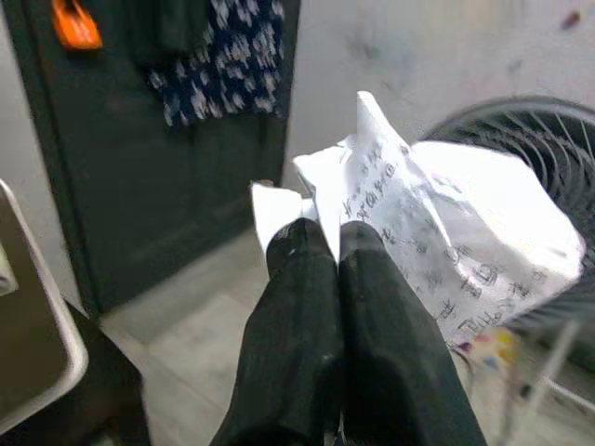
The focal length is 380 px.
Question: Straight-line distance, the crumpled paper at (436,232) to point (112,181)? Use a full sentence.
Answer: The actual distance between the crumpled paper at (436,232) and point (112,181) is close to 929 millimetres.

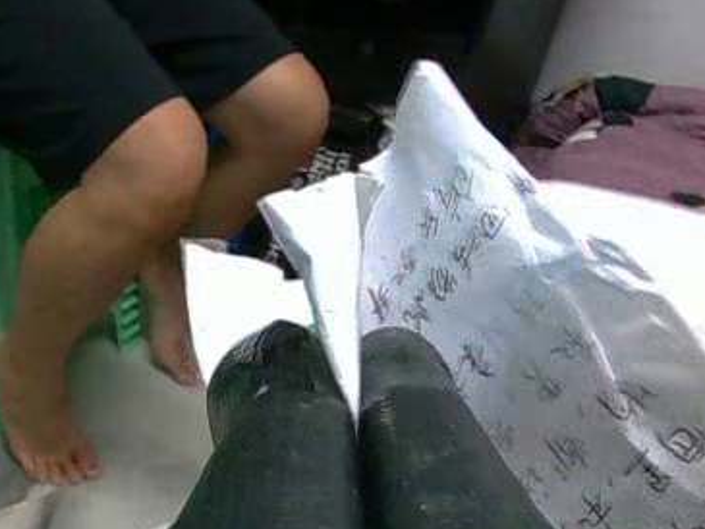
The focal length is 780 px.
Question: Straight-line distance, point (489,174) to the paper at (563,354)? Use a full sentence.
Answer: The actual distance between point (489,174) and the paper at (563,354) is close to 25 millimetres.

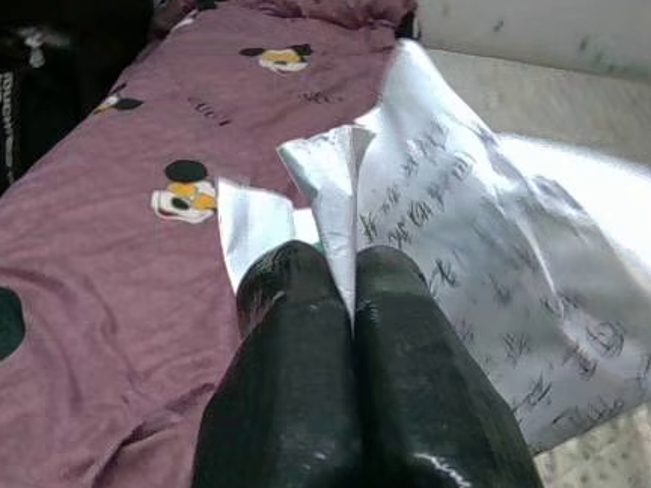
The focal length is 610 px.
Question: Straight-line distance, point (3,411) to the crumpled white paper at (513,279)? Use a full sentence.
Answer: The actual distance between point (3,411) and the crumpled white paper at (513,279) is close to 481 millimetres.

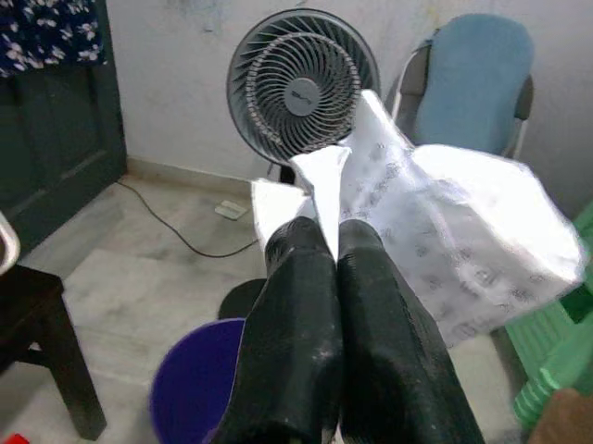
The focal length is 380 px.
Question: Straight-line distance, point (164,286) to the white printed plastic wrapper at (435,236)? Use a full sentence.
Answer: The actual distance between point (164,286) and the white printed plastic wrapper at (435,236) is close to 1092 millimetres.

